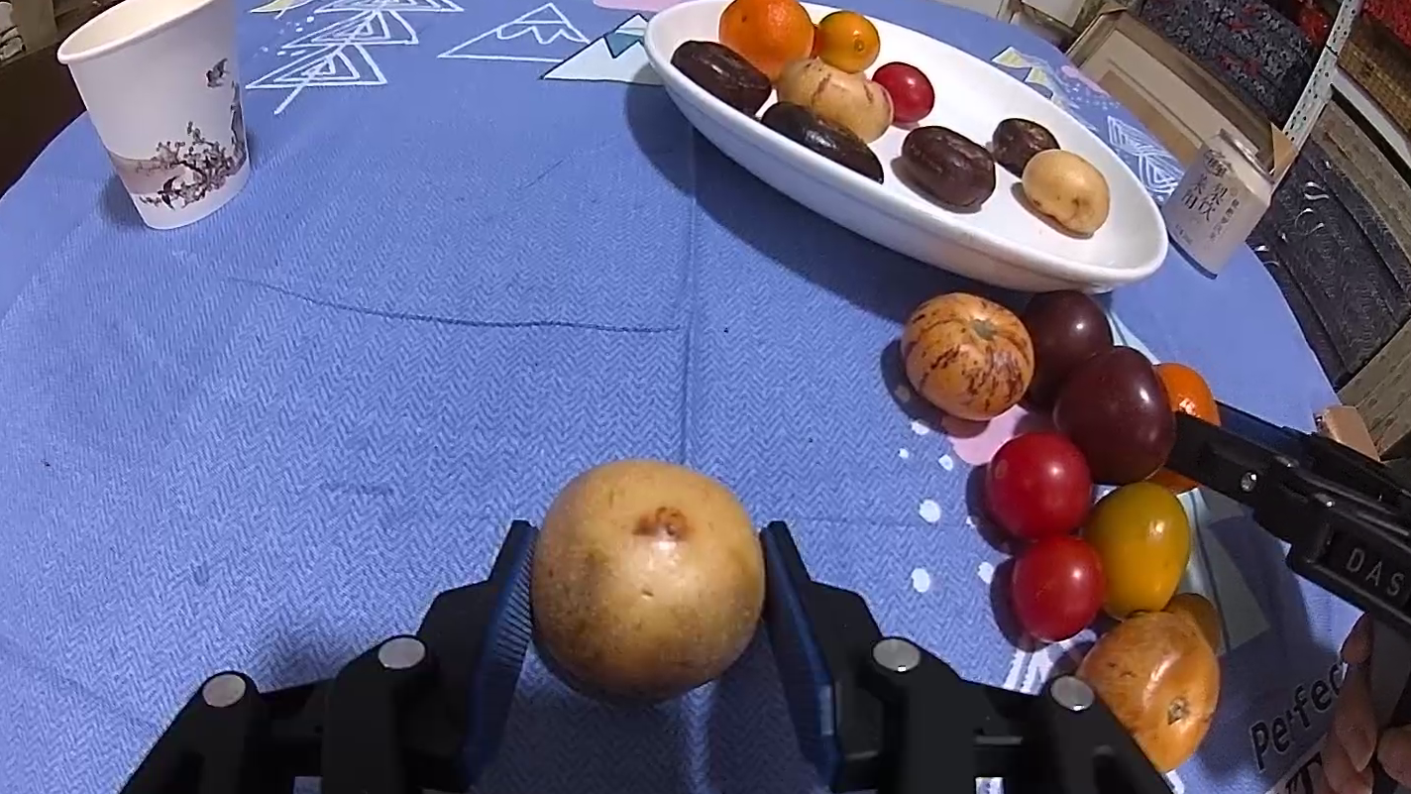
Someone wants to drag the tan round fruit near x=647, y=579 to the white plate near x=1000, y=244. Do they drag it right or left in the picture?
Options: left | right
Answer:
right
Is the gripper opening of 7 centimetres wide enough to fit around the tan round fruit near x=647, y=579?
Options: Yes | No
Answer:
Yes
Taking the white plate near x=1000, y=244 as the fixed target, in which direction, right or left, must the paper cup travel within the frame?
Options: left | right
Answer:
right
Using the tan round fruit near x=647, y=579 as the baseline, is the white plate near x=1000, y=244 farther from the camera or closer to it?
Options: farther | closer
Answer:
farther
